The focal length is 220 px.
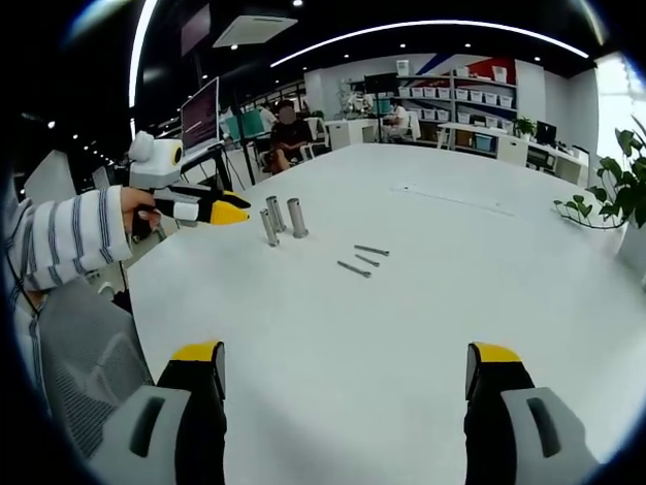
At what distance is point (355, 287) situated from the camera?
0.25 metres

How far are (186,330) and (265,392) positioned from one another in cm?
14.7

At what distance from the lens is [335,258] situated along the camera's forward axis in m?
0.30

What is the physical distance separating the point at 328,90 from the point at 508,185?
6.10 metres

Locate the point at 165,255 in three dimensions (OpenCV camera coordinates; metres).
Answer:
(-0.366, 0.026, 0.410)

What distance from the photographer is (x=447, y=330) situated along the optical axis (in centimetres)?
17.7

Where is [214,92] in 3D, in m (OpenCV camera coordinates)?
(-0.373, -0.504, 0.536)

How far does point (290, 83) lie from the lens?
193.31 inches

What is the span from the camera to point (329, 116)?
517.0 cm

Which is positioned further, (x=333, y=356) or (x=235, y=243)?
(x=235, y=243)

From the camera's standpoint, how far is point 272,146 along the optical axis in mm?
2151

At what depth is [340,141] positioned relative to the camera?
10.764 ft

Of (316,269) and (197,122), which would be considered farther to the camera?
(197,122)

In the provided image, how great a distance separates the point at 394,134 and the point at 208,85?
385.8 cm

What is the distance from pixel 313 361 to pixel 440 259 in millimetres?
206

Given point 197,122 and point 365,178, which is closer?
point 365,178

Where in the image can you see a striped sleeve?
(63, 239)

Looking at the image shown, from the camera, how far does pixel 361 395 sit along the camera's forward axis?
145 millimetres
